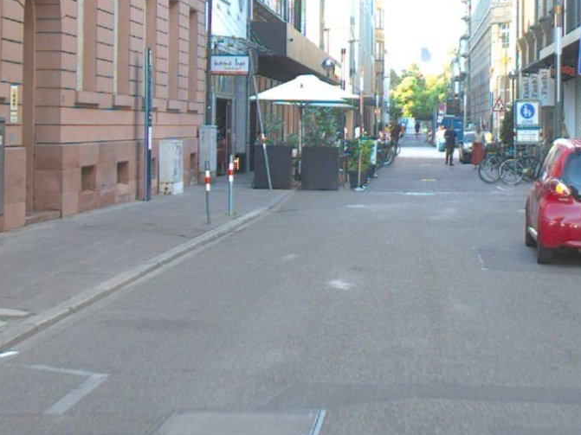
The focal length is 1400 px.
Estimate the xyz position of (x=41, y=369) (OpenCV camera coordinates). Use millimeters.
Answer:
(-1653, 961, 9522)

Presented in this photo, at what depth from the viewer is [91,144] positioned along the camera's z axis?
23537mm

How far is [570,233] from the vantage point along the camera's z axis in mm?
16045

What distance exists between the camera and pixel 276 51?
44375mm

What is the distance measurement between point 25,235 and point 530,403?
466 inches

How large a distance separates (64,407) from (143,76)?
1989 cm

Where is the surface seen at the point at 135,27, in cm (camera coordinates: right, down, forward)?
(-296, -348, 2681)

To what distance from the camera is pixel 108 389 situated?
8.73 metres

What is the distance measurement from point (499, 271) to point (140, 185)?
42.9ft

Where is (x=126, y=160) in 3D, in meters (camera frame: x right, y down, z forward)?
(-3.01, -1.01, 26.05)

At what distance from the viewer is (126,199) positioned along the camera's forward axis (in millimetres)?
26190

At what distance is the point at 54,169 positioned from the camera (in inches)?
852

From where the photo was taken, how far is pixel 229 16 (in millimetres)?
40403

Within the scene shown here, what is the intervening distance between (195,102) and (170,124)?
3989 millimetres

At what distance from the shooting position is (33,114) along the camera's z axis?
21.6 metres

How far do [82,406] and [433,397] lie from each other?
205 centimetres

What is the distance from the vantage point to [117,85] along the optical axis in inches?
1039
